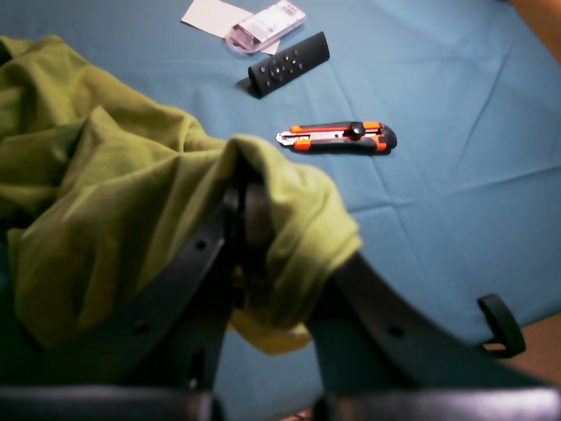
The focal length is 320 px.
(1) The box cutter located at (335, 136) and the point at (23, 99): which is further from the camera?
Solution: The box cutter located at (335, 136)
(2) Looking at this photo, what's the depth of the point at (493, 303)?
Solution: 0.379 meters
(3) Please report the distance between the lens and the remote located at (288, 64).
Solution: 0.438 meters
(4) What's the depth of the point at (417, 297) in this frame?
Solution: 0.363 meters
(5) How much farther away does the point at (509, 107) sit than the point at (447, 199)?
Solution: 0.136 meters
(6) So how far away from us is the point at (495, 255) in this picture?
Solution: 0.421 meters
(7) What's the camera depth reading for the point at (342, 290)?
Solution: 0.069 meters
